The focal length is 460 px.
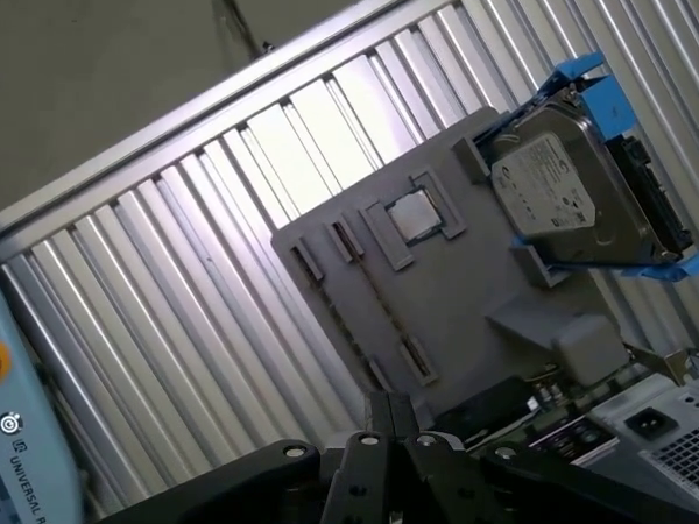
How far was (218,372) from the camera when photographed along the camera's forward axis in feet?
1.217

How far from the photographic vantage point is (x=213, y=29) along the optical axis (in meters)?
1.111

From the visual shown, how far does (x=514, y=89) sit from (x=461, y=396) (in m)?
0.250

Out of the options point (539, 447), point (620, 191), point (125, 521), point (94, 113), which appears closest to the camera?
point (125, 521)

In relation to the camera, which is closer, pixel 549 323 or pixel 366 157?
pixel 549 323

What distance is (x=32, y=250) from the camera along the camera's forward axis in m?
0.370

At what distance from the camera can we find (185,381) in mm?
371

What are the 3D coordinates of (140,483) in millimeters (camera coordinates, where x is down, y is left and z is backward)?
(181, 170, -372)

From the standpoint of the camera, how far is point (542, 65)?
367 millimetres

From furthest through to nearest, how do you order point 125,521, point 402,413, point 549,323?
point 549,323 > point 402,413 > point 125,521

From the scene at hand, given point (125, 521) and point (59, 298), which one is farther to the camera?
point (59, 298)

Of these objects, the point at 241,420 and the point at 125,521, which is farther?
the point at 241,420

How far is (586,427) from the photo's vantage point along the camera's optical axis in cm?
35.1

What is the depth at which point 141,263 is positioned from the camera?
14.52 inches

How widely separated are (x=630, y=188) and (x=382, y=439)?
0.609 feet

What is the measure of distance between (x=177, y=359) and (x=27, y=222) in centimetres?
16.4

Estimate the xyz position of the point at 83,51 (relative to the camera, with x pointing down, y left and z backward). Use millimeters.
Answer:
(-509, 645, -1113)

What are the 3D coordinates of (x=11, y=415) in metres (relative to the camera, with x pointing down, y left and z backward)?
(0.111, 0.244, -0.331)

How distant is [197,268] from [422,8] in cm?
27.4

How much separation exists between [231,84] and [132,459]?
0.312 metres

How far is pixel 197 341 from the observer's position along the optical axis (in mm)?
371

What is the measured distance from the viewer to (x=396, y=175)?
36.0 centimetres

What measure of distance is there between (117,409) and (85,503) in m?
0.072
